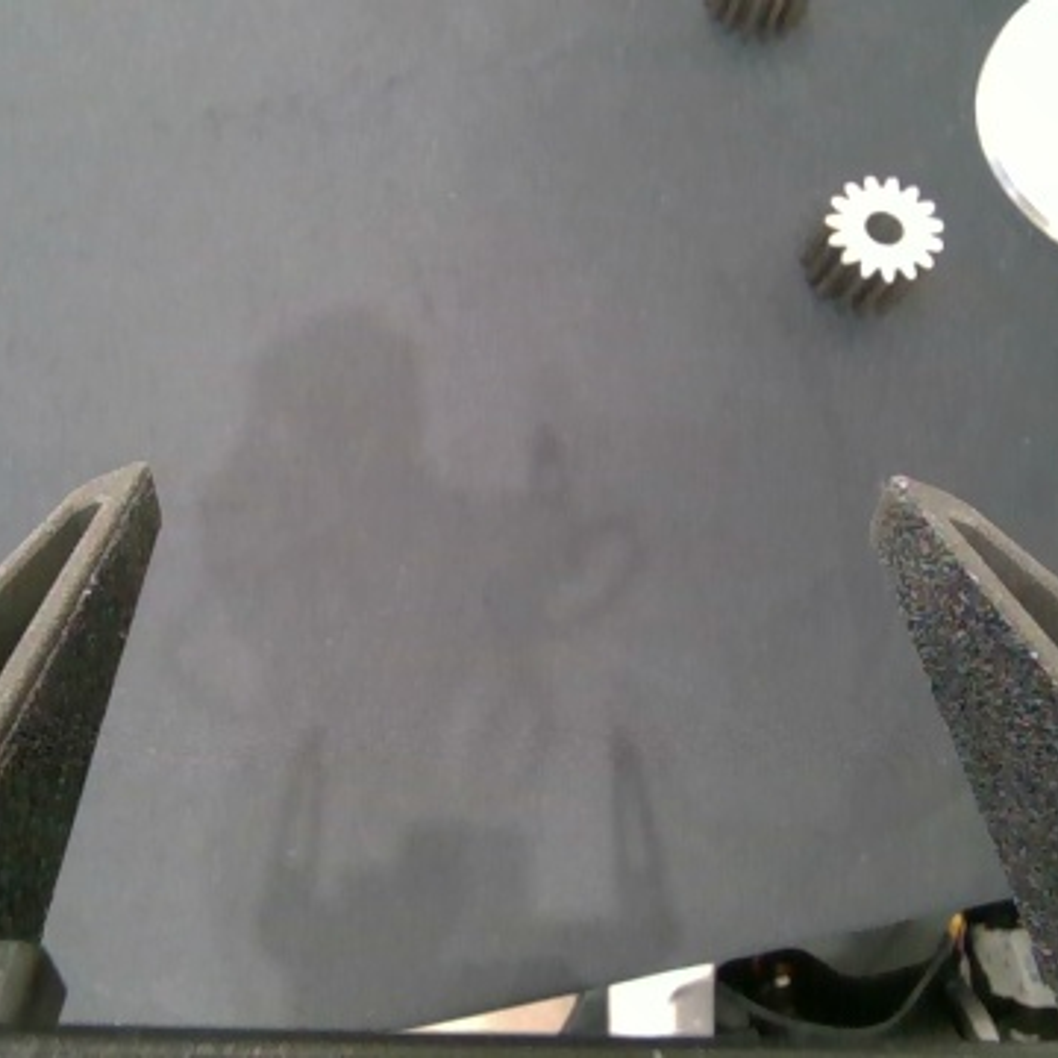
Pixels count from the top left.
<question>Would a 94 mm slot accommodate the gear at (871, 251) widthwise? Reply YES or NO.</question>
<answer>YES.</answer>
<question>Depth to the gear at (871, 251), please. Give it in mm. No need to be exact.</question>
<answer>341</answer>
